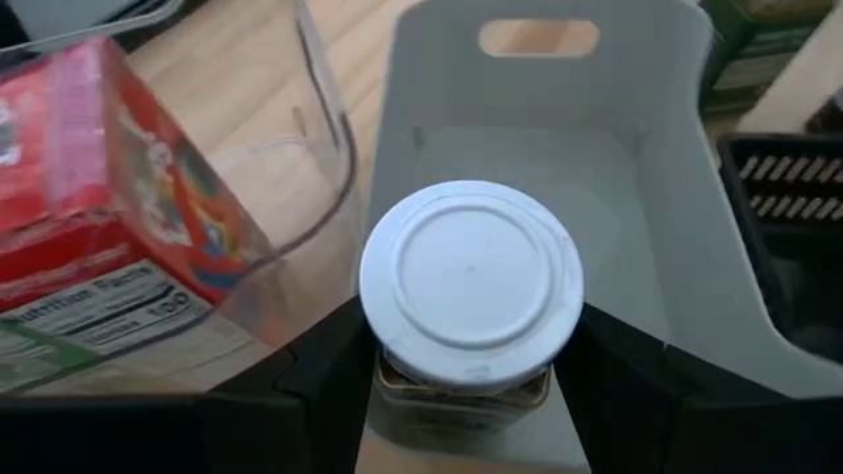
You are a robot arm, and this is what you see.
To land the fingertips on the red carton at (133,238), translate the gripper 3.1 in to the left, 0.8 in up and 0.1 in back.
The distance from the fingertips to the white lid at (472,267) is 1.2 in.
